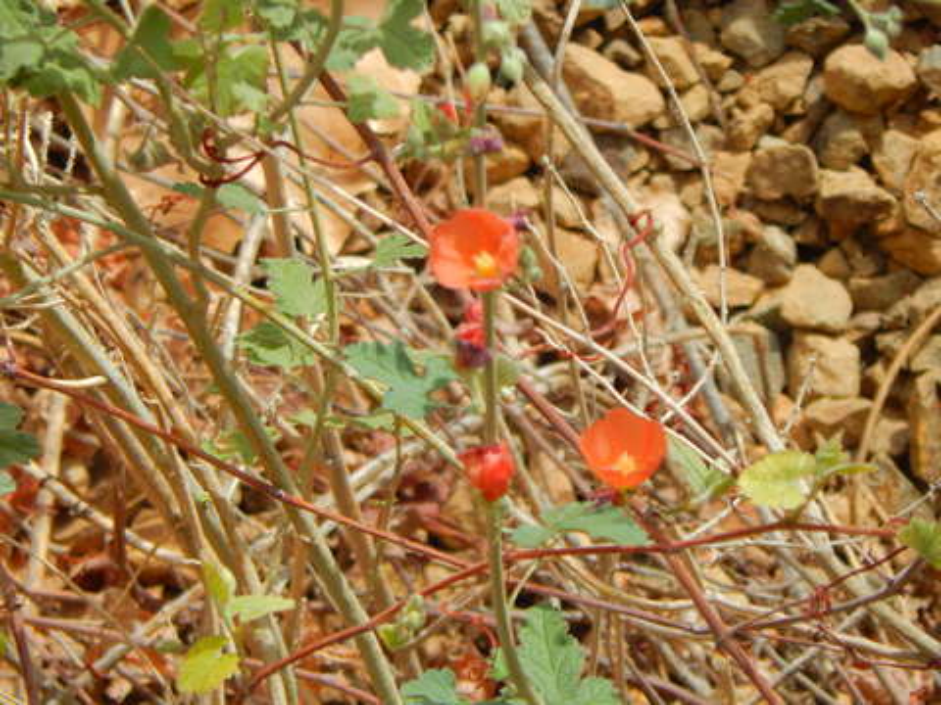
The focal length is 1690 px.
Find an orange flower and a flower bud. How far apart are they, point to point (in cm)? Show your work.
Orange flower: pixel (624, 449), depth ≈ 50.5 cm
Flower bud: pixel (489, 469), depth ≈ 46.3 cm
Difference in the image plane ≈ 4.1 cm
Depth difference = 50.5 - 46.3 = 4.2 cm
Distance = √(difference in the image plane² + depth difference²) = √(4.1² + 4.2²) = 5.9 cm
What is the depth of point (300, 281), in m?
0.610
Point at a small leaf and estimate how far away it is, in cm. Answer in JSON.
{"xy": [585, 523], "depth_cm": 49.4}
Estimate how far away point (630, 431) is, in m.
0.506
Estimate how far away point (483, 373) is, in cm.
47.5
